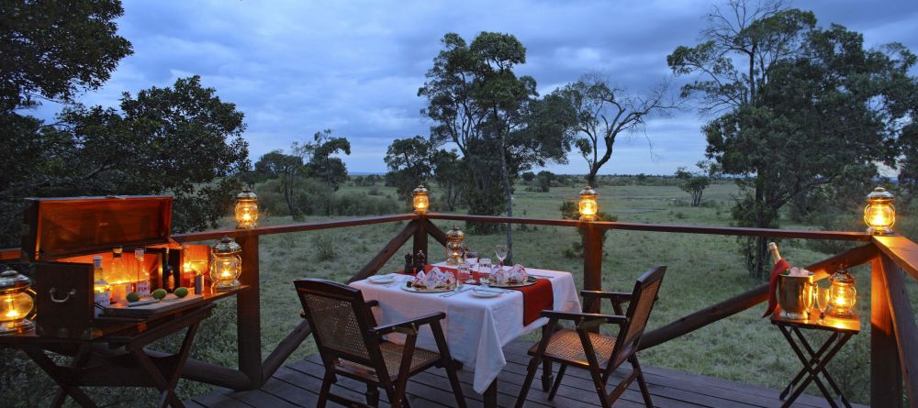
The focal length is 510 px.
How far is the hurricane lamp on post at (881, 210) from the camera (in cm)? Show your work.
Opposite edges: (879, 186), (879, 234)
Actual size ≈ 28.1 cm
Size in the image = 234 - 186 = 48 px
Depth = focal length * actual size / size in the image = 510 * 28.1 / 48 = 298.6 cm
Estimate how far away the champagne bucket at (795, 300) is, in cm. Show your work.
Opposite edges: (795, 276), (796, 320)
Actual size ≈ 24.3 cm
Size in the image = sqrt((796 - 795)^2 + (320 - 276)^2) = 44 px
Depth = focal length * actual size / size in the image = 510 * 24.3 / 44 = 281.7 cm
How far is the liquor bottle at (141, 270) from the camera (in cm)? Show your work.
Opposite edges: (141, 248), (142, 297)
Actual size ≈ 22.5 cm
Size in the image = sqrt((142 - 141)^2 + (297 - 248)^2) = 49 px
Depth = focal length * actual size / size in the image = 510 * 22.5 / 49 = 234.2 cm
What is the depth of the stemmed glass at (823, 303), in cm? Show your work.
Opposite edges: (823, 286), (823, 320)
Actual size ≈ 18.8 cm
Size in the image = 320 - 286 = 34 px
Depth = focal length * actual size / size in the image = 510 * 18.8 / 34 = 282.0 cm
